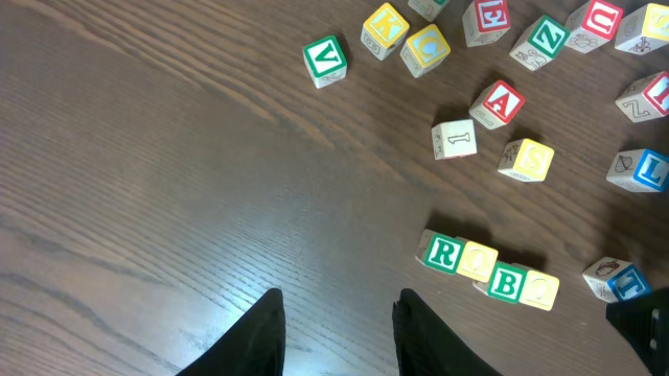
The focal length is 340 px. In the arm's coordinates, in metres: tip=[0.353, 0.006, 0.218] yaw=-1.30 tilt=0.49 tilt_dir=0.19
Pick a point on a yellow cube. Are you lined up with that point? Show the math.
Yellow cube: pixel (541, 283)
Going straight down, the gripper lands at: (325, 230)
Gap right in the image ≈ 0.188 m
Gap up in the image ≈ -0.043 m
Image right, in the arm's axes = (cos(yaw), sin(yaw)) = (cos(-1.30), sin(-1.30)) = (0.267, -0.964)
Image up, in the arm's axes = (-sin(yaw), cos(yaw)) = (0.964, 0.267)
Move = gap right × image right + gap up × image up = 0.188 × (0.267, -0.964) + (-0.043) × (0.964, 0.267) = (0.009, -0.193) m
New position = tip + move = (0.353, 0.006) + (0.009, -0.193) = (0.362, -0.187) m
Length of the move = √(0.009² + (-0.193)²) = 0.193 m
Lined up (within 0.02 m)? 0.193 ≥ 0.02, so no
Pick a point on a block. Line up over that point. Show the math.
Block: pixel (539, 43)
Going straight down, the gripper lands at: (325, 230)
Gap right in the image ≈ 0.186 m
Gap up in the image ≈ 0.168 m
Image right, in the arm's axes = (cos(yaw), sin(yaw)) = (cos(-1.30), sin(-1.30)) = (0.267, -0.964)
Image up, in the arm's axes = (-sin(yaw), cos(yaw)) = (0.964, 0.267)
Move = gap right × image right + gap up × image up = 0.186 × (0.267, -0.964) + 0.168 × (0.964, 0.267) = (0.212, -0.134) m
New position = tip + move = (0.353, 0.006) + (0.212, -0.134) = (0.565, -0.128) m
Length of the move = √(0.212² + (-0.134)²) = 0.251 m
Already lined up (within 0.02 m)? 0.251 ≥ 0.02, so no
